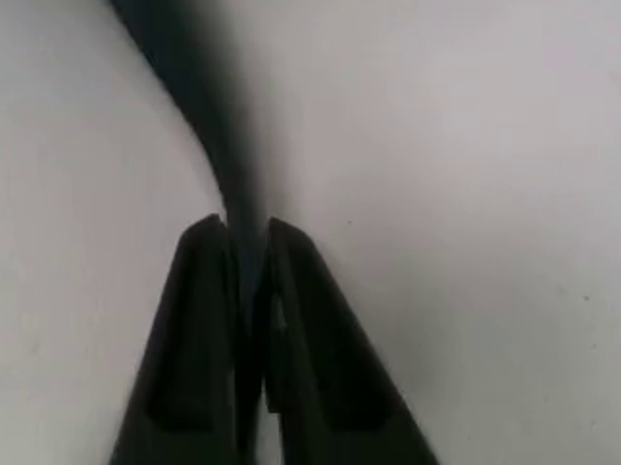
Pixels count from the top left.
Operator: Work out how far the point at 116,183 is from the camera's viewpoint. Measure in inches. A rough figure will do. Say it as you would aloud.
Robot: Five inches.
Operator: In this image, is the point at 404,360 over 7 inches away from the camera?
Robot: No.
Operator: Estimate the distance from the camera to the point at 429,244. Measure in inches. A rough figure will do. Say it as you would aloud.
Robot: Five inches.
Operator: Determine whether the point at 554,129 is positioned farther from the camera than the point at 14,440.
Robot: Yes.
